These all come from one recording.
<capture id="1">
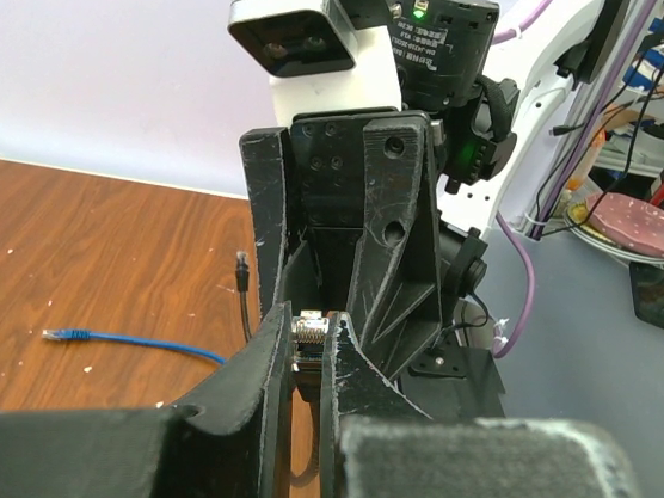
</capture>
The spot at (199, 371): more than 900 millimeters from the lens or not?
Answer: No.
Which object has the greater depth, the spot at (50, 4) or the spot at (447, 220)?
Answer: Depth comparison of the spot at (50, 4) and the spot at (447, 220): the farther is the spot at (50, 4).
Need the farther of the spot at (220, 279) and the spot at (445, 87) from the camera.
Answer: Between the spot at (220, 279) and the spot at (445, 87), the greater distance from the camera belongs to the spot at (220, 279).
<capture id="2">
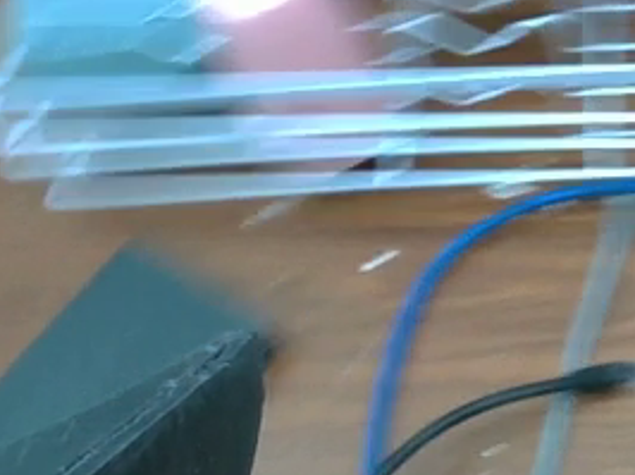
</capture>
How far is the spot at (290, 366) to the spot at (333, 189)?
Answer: The distance of the spot at (290, 366) from the spot at (333, 189) is about 100 millimeters.
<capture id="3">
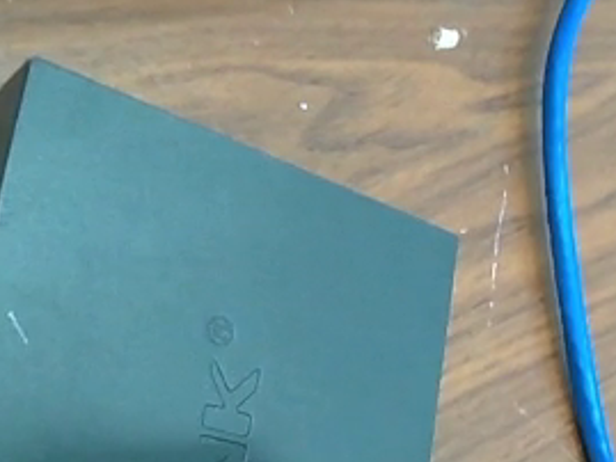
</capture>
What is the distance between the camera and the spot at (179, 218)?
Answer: The depth of the spot at (179, 218) is 158 millimeters.
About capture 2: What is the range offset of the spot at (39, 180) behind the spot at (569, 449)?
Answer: Along the optical axis, the spot at (39, 180) lies beyond the spot at (569, 449) by 188 millimeters.
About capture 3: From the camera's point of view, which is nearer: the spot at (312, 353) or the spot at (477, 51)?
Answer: Of the spot at (312, 353) and the spot at (477, 51), the lower depth value goes to the spot at (312, 353).
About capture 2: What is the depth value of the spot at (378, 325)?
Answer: From where the picture was taken, the spot at (378, 325) is about 468 millimeters away.
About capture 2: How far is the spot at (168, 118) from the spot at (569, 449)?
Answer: Straight-line distance, the spot at (168, 118) to the spot at (569, 449): 271 millimeters.
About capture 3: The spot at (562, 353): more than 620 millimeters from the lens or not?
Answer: No.
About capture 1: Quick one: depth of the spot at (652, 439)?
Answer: The depth of the spot at (652, 439) is 518 millimeters.
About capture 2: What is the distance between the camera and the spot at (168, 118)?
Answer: From the lens, the spot at (168, 118) is about 520 millimeters away.
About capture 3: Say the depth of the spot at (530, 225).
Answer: In camera coordinates, the spot at (530, 225) has a depth of 253 millimeters.
